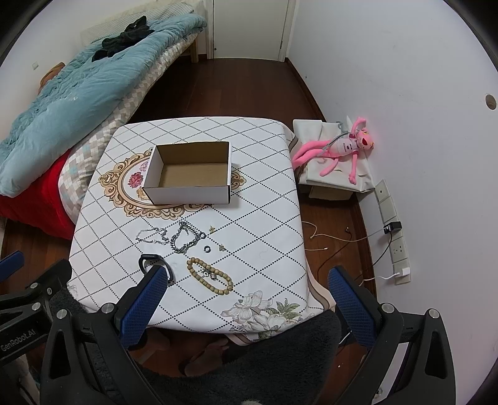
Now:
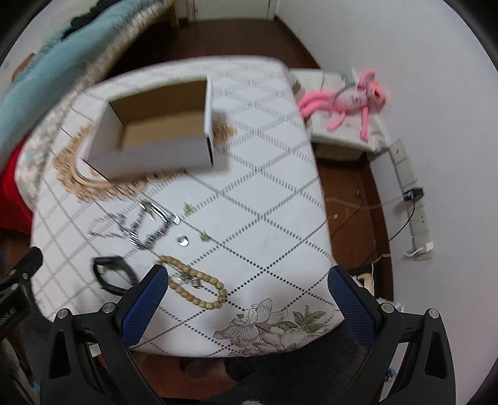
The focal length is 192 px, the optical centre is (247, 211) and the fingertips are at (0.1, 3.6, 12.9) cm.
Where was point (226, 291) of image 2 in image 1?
[233, 283]
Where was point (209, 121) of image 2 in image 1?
[230, 174]
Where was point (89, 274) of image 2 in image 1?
[133, 266]
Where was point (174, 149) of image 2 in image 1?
[206, 191]
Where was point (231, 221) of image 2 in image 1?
[239, 239]
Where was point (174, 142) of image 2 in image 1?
[207, 187]
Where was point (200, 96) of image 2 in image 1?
[223, 154]
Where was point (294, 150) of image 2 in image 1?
[285, 195]
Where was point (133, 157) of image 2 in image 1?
[176, 192]
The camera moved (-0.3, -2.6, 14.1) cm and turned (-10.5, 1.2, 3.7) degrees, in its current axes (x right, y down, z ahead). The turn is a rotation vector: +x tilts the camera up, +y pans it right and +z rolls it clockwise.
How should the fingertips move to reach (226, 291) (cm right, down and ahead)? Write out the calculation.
Same point in image 1: (233, 283)
Lens distortion: small
Without the rotation = (233, 283) rotated by (10.5, -1.2, -3.7) degrees = (233, 246)
Disparity in y = 246 − 291 = -45 px
Pixels from centre = 246 − 211 = 35 px
Depth = (focal length × move down − pixels from centre × move ahead) ÷ disparity = (192 × (-2.6) − 35 × 14.1) ÷ (-45) = (-499.2 − 493.5) ÷ (-45) = -992.7 ÷ (-45) = 22.1 cm
Right of the camera ≈ -2.6 cm
Down from the camera ≈ 9.7 cm
From the fingertips = (right, down, depth) − fingertips = (-2.6, 9.7, 22.1) − (0.1, 3.6, 12.9) = (-2.7, 6.1, 9.2) cm
Would the fingertips close on that exact spot? no
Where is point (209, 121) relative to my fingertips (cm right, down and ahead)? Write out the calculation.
Same point in image 1: (230, 174)
Lens distortion: too large to triangulate
Depth ≈ 20.7 cm
Right of the camera ≈ -4.5 cm
Down from the camera ≈ -10.8 cm
From the fingertips = (right, down, depth) − fingertips = (-4.5, -10.8, 20.7) − (0.1, 3.6, 12.9) = (-4.6, -14.4, 7.8) cm
Would the fingertips close on that exact spot? no
